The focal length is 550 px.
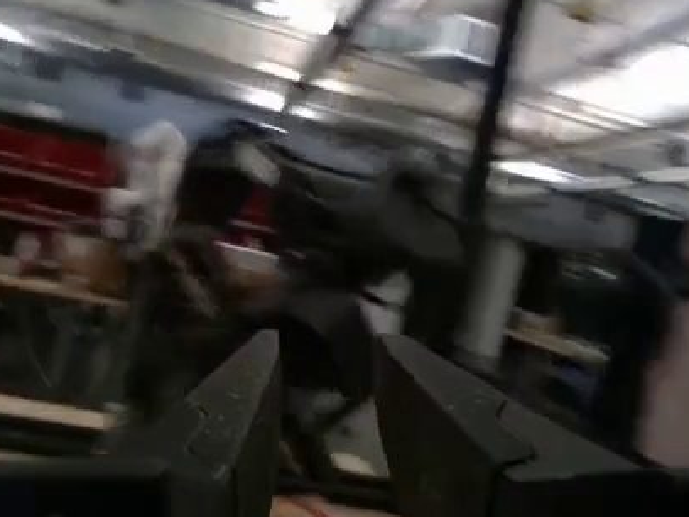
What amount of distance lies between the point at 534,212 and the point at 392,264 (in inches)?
217.02

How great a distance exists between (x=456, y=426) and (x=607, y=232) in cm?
585.4

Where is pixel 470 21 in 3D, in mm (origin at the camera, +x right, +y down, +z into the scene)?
(805, -1546, 3673)

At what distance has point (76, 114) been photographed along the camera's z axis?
465.7 centimetres

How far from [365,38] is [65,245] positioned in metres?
2.392

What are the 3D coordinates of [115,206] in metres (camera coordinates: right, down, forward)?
(-1.207, -0.272, 2.762)

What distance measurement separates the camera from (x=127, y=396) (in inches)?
27.11

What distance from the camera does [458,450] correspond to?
68mm

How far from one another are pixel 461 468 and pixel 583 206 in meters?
5.863

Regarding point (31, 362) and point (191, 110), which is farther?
point (191, 110)

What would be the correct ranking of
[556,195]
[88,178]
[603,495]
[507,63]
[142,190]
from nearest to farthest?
[603,495]
[507,63]
[142,190]
[88,178]
[556,195]

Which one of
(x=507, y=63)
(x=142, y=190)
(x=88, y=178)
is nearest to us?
(x=507, y=63)

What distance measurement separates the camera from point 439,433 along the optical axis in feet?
0.240

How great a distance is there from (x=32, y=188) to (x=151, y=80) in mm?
1942

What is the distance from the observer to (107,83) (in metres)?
4.754

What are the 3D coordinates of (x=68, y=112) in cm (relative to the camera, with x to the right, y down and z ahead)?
(-246.8, -130.8, 463.0)

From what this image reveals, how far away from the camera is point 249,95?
501.3 centimetres

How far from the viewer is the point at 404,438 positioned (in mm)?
86

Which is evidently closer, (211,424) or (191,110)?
(211,424)

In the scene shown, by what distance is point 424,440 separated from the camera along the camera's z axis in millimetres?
78

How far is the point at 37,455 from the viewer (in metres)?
0.662

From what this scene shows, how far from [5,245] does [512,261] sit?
14.592 ft
